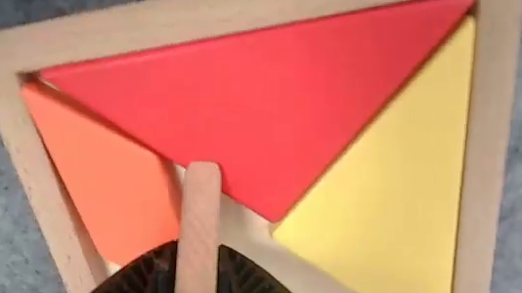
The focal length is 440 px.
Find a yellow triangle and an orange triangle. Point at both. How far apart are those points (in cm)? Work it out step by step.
Yellow triangle: at (401, 217), depth ≈ 12.1 cm
Orange triangle: at (103, 188), depth ≈ 11.7 cm
Difference in the image plane ≈ 8.1 cm
Depth difference = 12.1 - 11.7 = 0.4 cm
Distance = √(difference in the image plane² + depth difference²) = √(8.1² + 0.4²) = 8.1 cm
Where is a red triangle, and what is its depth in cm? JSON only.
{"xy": [264, 109], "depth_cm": 10.8}
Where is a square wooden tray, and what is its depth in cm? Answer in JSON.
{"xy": [235, 3], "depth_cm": 9.7}
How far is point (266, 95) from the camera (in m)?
0.107
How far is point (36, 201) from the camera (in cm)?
11.8
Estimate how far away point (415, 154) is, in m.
0.113
